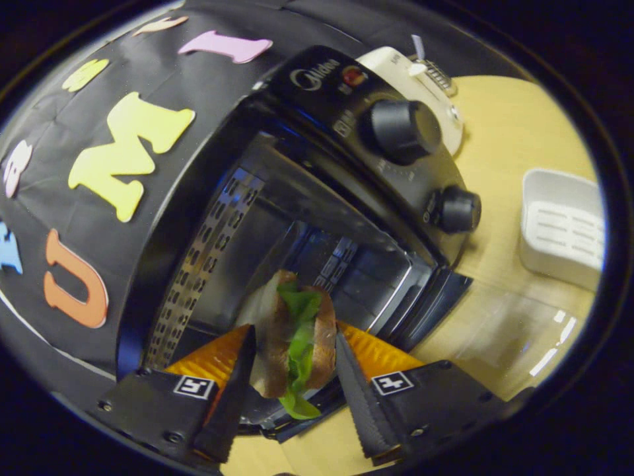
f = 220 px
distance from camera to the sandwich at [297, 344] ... 4.0 in.
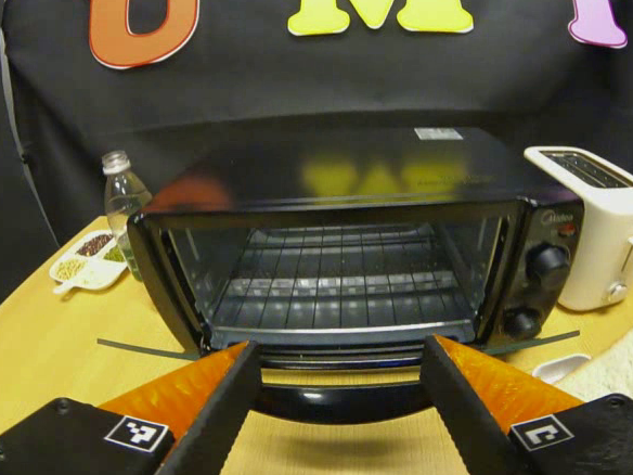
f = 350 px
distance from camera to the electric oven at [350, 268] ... 14.5 in.
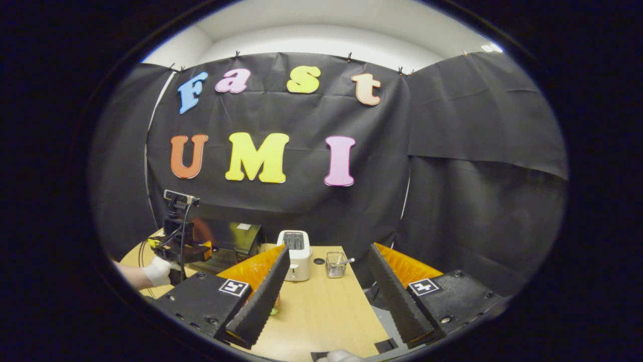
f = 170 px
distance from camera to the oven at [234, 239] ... 19.0 in.
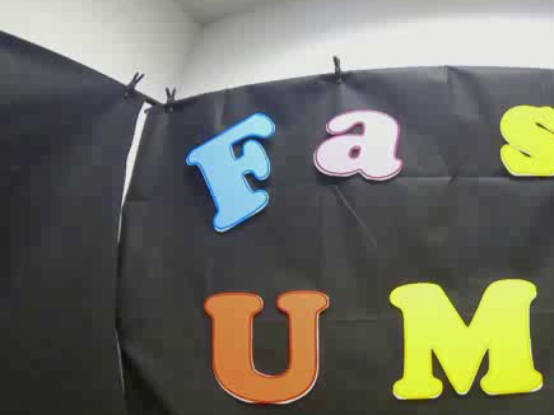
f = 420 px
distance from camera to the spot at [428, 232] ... 34.1 in.
